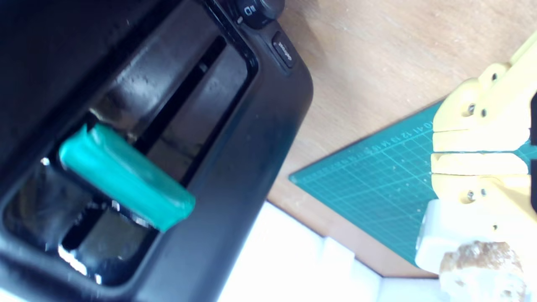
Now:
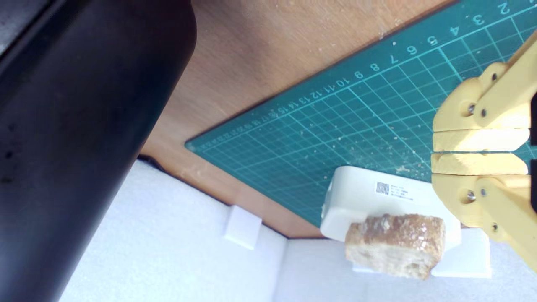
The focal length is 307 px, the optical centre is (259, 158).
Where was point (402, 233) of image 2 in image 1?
[491, 256]
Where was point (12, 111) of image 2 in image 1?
[228, 144]
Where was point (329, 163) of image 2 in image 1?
[421, 196]
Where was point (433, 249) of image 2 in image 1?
[519, 271]
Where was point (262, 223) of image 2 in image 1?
[356, 258]
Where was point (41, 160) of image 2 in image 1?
[238, 171]
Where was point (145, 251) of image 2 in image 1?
[251, 268]
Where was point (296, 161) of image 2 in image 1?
[389, 194]
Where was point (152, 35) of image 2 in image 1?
[289, 100]
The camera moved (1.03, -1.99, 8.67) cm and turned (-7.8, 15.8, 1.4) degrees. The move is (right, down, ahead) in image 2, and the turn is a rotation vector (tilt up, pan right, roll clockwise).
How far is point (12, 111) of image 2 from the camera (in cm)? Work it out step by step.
Same point in image 1: (228, 144)
Lens distortion: small
Without the rotation = (228, 144) rotated by (7.8, -15.8, -1.4) degrees = (135, 101)
Shift in x = 135 − 12 = 123 px
Pixels from centre = 135 − 259 = -124 px
Depth = (focal length × move right − pixels from centre × move ahead) ÷ shift = (307 × 1.03 − (-124) × 8.67) ÷ 123 = (316.21 − (-1075.08)) ÷ 123 = 1391.29 ÷ 123 = 11.3 cm
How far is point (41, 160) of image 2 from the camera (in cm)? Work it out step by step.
Same point in image 1: (238, 171)
Lens distortion: small
Without the rotation = (238, 171) rotated by (7.8, -15.8, -1.4) degrees = (148, 130)
Shift in x = 148 − 41 = 107 px
Pixels from centre = 148 − 259 = -111 px
Depth = (focal length × move right − pixels from centre × move ahead) ÷ shift = (307 × 1.03 − (-111) × 8.67) ÷ 107 = (316.21 − (-962.37)) ÷ 107 = 1278.58 ÷ 107 = 11.9 cm
